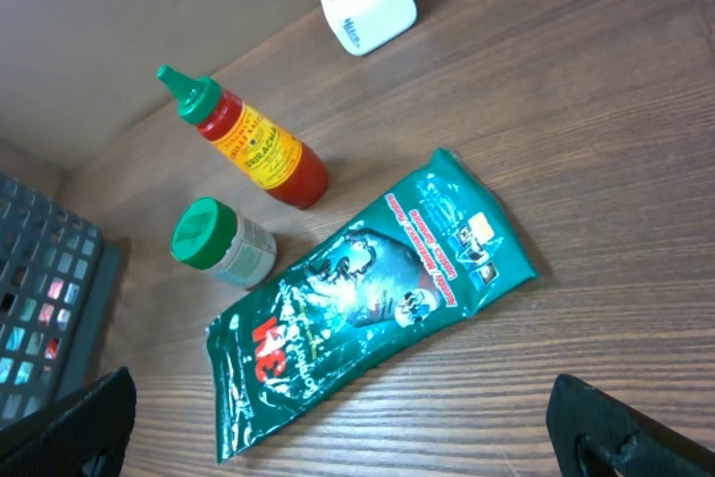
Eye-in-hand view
[request] Locate the green pouch first; is the green lid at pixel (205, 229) on its left or right side in the image?
[reply] left
[request] I need the green pouch at the bottle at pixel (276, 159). Do I move it left or right in the picture?
[reply] left
[request] Considering only the image's vertical axis, to reach the green pouch, which way does the bottle need to move?
[reply] down
